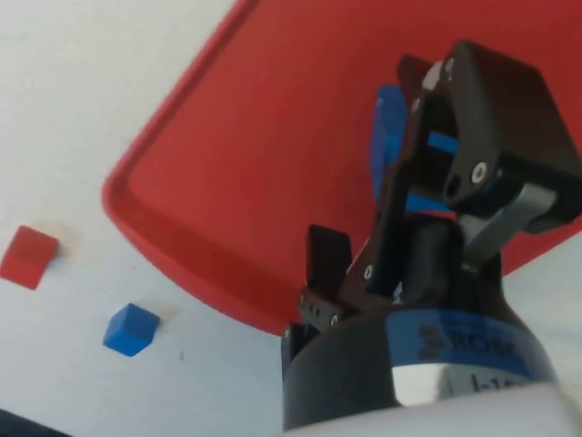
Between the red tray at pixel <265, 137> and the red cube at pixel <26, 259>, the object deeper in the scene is the red cube.
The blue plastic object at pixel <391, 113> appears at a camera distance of 289 mm.
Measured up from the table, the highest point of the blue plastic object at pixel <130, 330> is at 29 mm.
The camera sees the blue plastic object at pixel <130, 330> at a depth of 445 mm.
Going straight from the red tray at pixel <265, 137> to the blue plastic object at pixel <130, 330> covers 208 mm.
